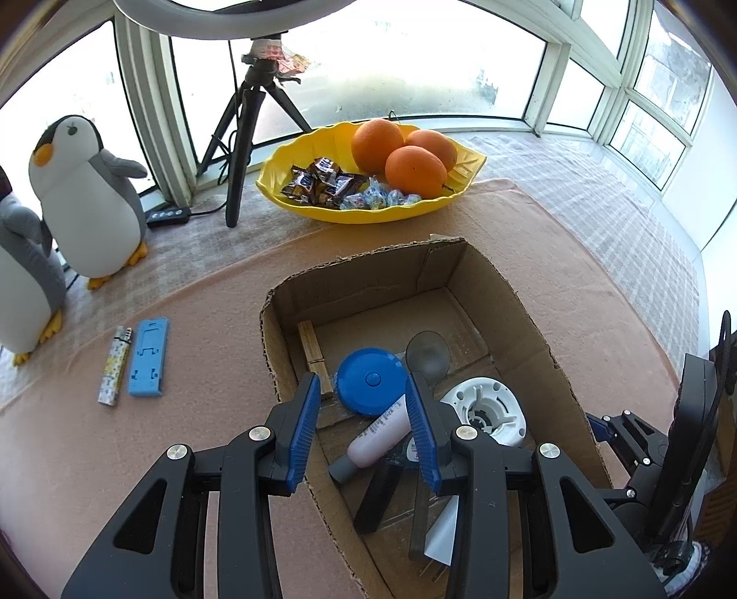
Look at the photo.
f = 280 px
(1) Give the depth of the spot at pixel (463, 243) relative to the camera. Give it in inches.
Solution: 8.4 inches
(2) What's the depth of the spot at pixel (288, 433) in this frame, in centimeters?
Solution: 7.9 centimeters
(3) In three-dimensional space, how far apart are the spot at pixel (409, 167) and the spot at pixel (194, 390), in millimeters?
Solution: 306 millimeters
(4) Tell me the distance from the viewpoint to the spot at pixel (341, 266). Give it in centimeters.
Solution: 19.0 centimeters
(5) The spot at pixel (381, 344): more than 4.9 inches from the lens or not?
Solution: yes
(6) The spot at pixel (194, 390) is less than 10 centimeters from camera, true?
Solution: no
